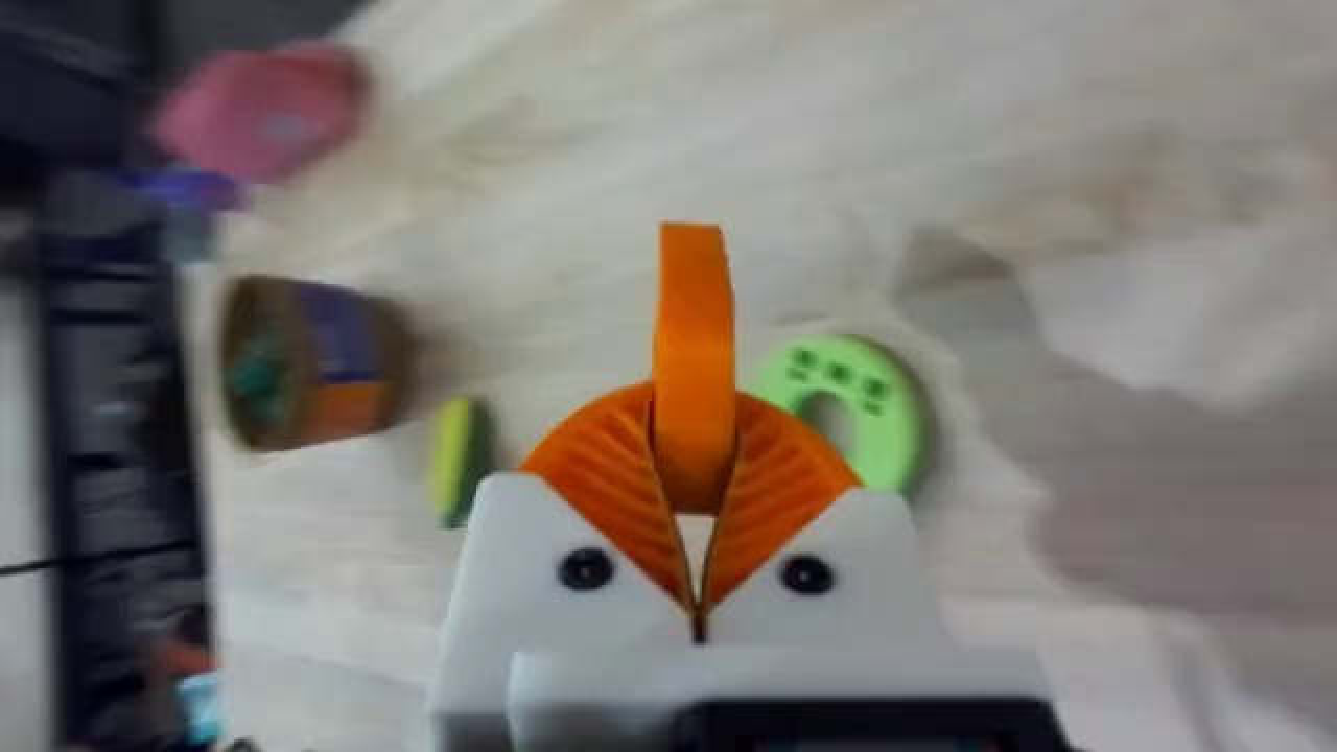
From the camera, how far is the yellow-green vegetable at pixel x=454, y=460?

53.3 cm

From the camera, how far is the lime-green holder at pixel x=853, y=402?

35.2 cm

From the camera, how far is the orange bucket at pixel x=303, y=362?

54.4 cm

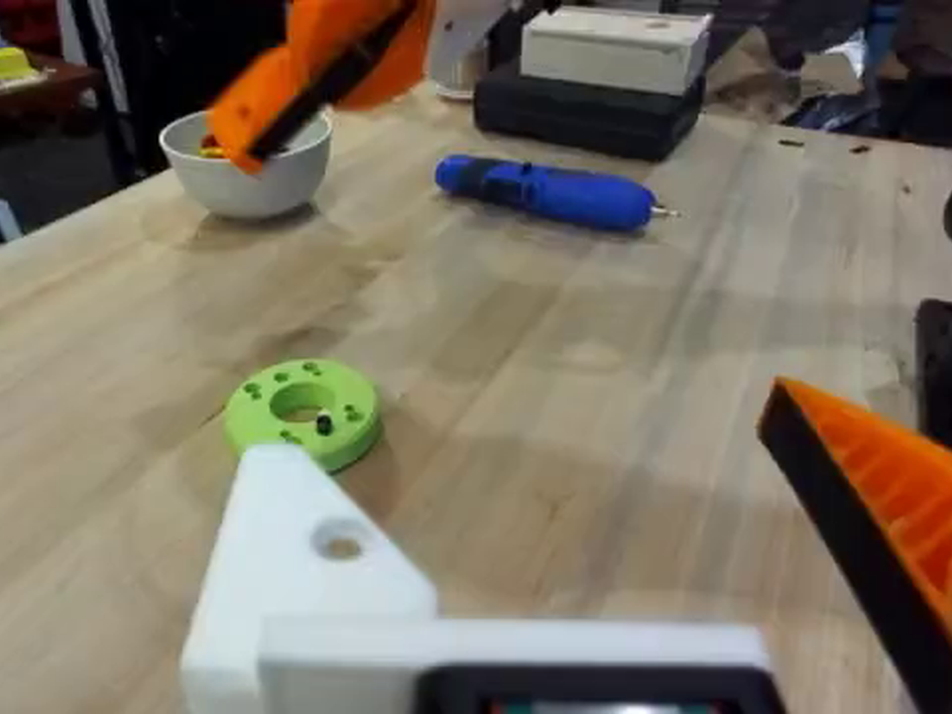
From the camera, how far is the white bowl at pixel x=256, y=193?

61.3 cm

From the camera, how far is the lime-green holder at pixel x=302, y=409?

43.9 cm

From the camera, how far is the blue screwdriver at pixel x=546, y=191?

64.0 cm

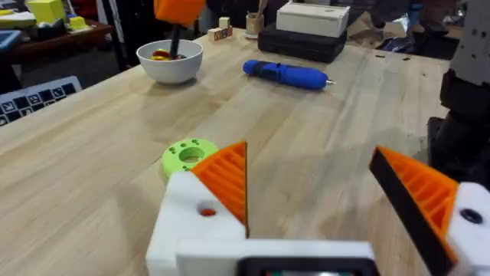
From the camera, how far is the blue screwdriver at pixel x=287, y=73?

64.0 cm

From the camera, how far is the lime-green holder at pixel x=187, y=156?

43.7 cm

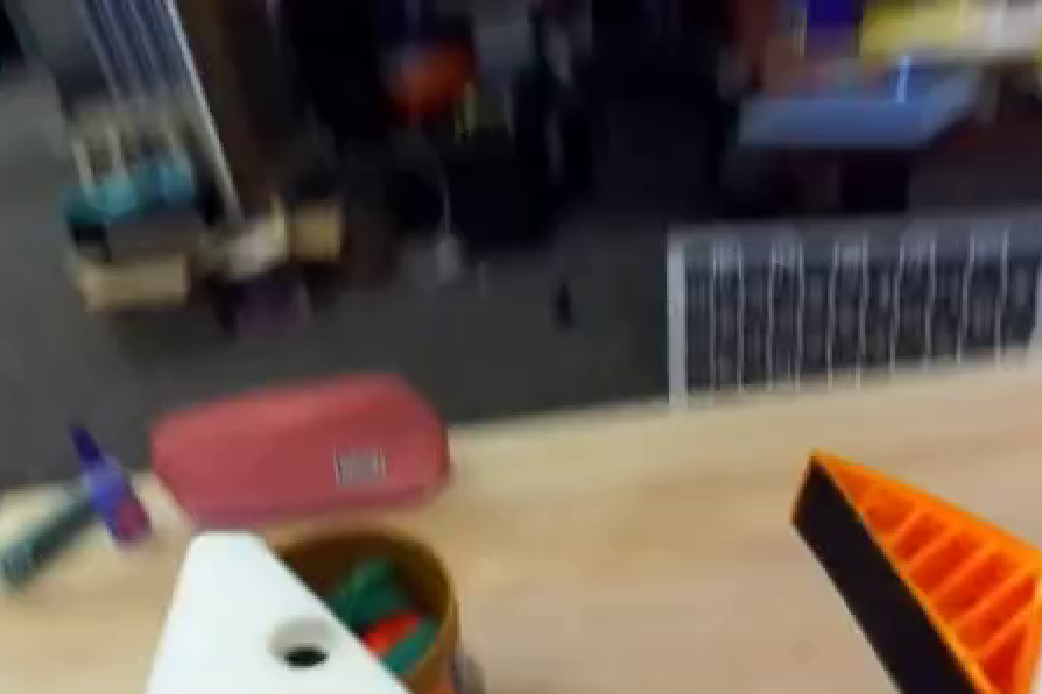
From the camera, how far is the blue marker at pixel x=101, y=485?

68.0 cm

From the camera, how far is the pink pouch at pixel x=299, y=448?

64.6 cm

